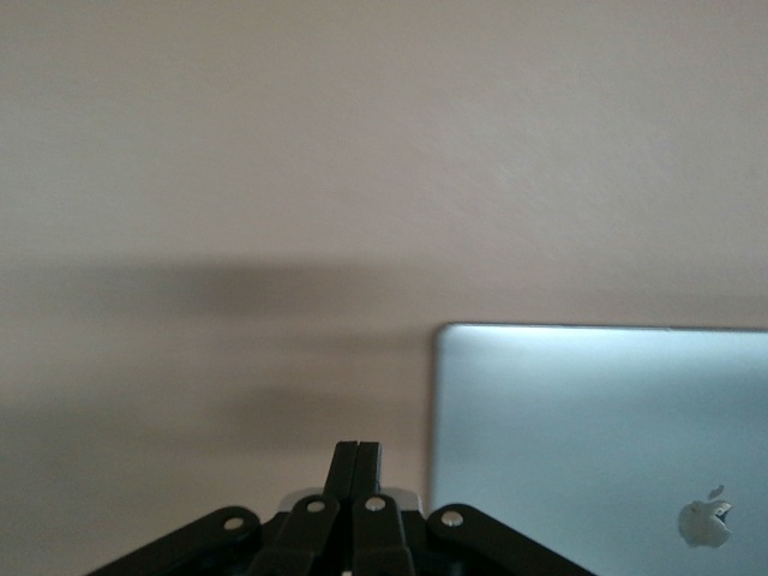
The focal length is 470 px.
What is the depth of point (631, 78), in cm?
23.4
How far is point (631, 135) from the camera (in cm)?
23.8
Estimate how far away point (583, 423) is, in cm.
25.5
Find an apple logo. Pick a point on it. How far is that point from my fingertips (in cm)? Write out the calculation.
Where the fingertips would meet: at (358, 469), depth ≈ 16.4 cm
Apple logo: at (702, 519), depth ≈ 26.5 cm
Ahead = object depth − fingertip depth = 26.5 − 16.4 = 10.1 cm
Right of the fingertips ≈ 19.2 cm
Down from the fingertips ≈ 6.8 cm
Distance = √(ahead² + right² + down²) = √(10.1² + 19.2² + 6.8²) = 22.7 cm
